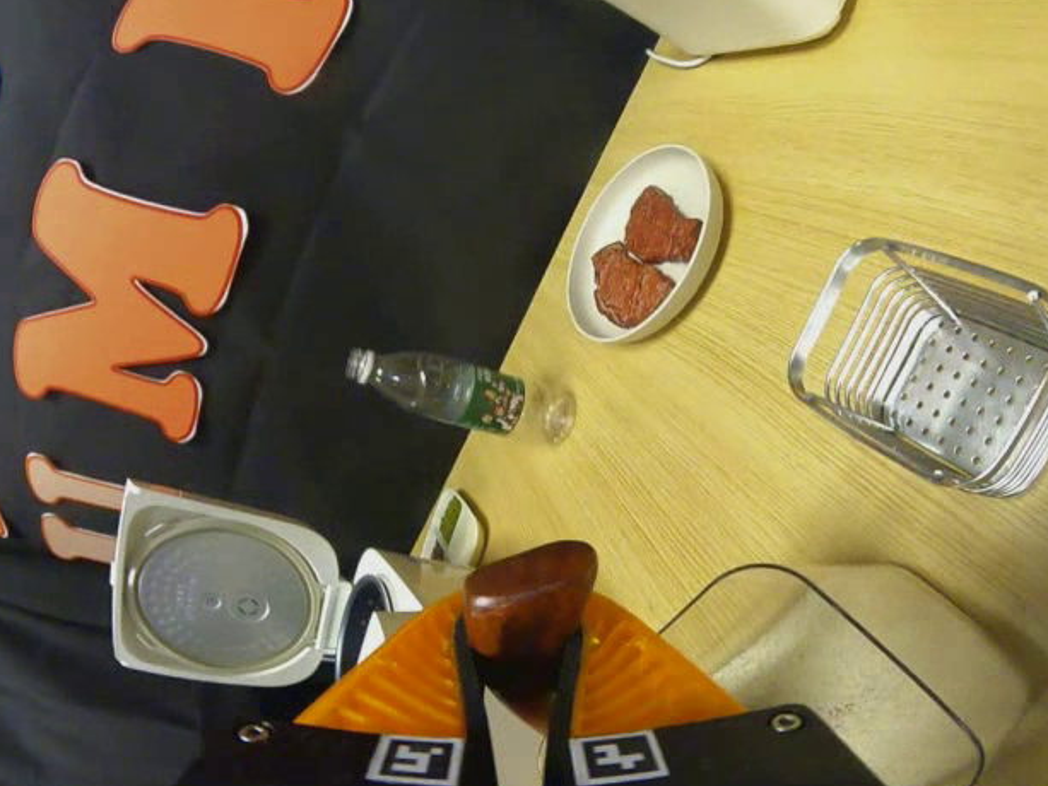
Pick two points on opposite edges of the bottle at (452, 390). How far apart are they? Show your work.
Real size ≈ 22.9 cm
Endpoints: (348, 362), (572, 424)
Apparent size = sqrt((572 - 348)^2 + (424 - 362)^2) = 232 px
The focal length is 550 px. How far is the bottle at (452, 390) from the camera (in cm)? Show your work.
Distance from the camera = focal length * real size / apparent size = 550 * 22.9 / 232 = 54.3 cm
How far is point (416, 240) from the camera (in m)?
0.678
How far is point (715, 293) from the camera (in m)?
0.416
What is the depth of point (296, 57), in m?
0.536
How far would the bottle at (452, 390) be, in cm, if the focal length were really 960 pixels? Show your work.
Distance from the camera = focal length * real size / apparent size = 960 * 22.9 / 232 = 94.8 cm
